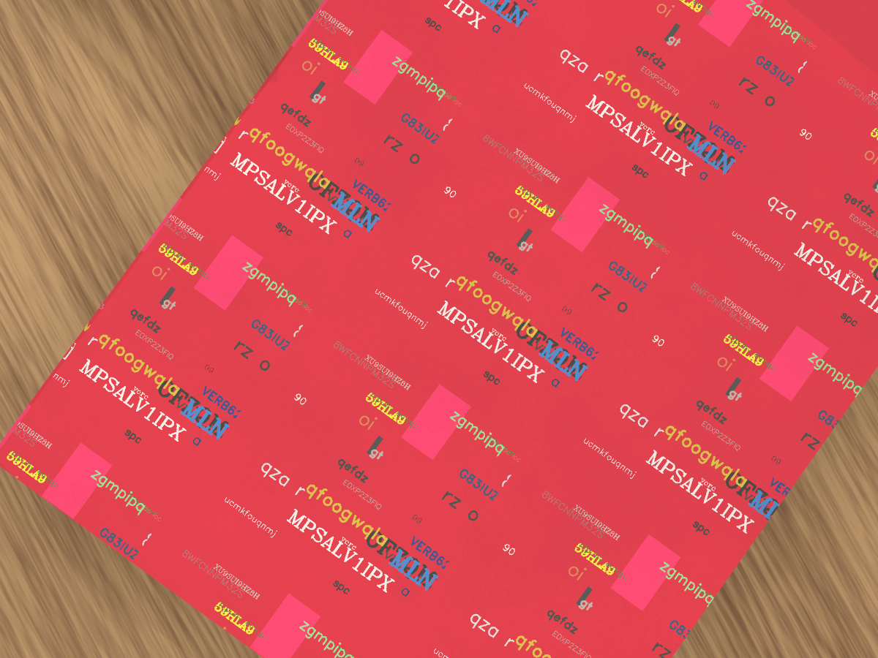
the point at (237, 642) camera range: 52.8 centimetres
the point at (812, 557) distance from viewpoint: 53.0 centimetres
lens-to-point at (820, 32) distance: 51.6 centimetres
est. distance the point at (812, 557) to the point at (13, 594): 20.5 centimetres
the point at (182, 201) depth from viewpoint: 51.4 centimetres
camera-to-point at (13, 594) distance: 52.9 centimetres
